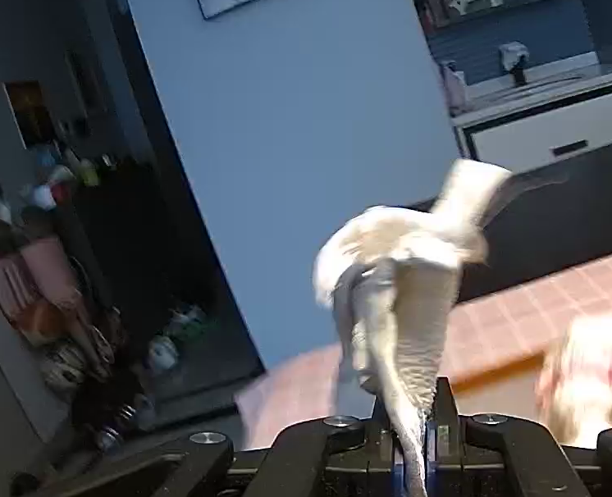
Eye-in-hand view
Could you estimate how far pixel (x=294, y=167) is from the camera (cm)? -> ~204.8 cm.
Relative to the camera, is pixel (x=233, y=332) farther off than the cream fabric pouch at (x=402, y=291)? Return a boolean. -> True
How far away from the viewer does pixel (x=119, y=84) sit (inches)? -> ~162.1 in.
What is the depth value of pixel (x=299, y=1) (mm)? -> ~1889 mm.
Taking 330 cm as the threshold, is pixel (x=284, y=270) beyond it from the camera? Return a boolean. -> False
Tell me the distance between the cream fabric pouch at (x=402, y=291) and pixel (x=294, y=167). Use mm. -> ~1939 mm.
